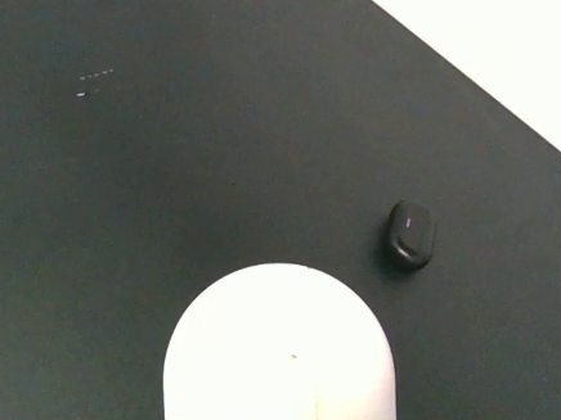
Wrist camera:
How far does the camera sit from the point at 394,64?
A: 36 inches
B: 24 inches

B: 24 inches

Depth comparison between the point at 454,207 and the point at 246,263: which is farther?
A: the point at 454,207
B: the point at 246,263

A: the point at 454,207

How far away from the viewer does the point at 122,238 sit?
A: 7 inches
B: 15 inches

B: 15 inches

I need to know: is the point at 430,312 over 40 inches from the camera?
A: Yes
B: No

B: No

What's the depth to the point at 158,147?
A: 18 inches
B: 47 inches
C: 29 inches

A: 18 inches

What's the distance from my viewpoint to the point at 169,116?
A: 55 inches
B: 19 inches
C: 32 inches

B: 19 inches

